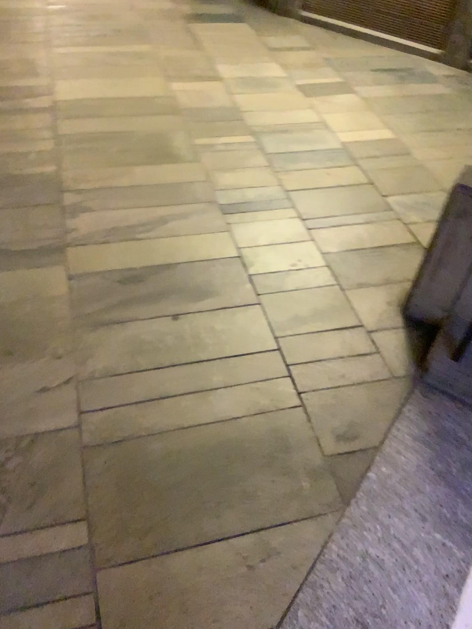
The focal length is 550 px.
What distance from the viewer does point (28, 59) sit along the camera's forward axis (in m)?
3.10

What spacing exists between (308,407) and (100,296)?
0.76m

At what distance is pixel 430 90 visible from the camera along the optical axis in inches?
126

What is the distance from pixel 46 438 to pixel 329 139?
1978 mm

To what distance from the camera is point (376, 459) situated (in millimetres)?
1456

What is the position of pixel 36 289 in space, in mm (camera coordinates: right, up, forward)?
(-655, 83, 1806)

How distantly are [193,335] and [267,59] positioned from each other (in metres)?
2.36

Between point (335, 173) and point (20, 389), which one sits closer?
point (20, 389)

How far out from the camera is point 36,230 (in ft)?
6.65

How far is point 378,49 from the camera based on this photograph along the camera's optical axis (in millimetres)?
3583

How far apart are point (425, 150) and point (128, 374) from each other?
1918mm

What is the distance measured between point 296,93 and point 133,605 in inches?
106

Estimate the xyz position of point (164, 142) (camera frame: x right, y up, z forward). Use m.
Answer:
(-0.33, 0.80, 2.55)

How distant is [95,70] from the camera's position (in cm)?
307

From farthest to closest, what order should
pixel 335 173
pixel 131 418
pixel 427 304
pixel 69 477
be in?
pixel 335 173
pixel 427 304
pixel 131 418
pixel 69 477

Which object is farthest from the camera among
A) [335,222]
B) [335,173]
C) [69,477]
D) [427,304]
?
[335,173]

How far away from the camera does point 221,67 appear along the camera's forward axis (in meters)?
3.23

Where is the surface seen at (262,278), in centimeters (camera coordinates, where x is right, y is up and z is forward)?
(9, 12, 192)

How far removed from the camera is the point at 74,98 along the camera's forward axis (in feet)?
9.20

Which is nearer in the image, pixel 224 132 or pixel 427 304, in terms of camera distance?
pixel 427 304

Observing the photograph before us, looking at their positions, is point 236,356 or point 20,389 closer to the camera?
point 20,389

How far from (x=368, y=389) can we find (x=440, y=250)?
463mm

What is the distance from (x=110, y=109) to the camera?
108 inches
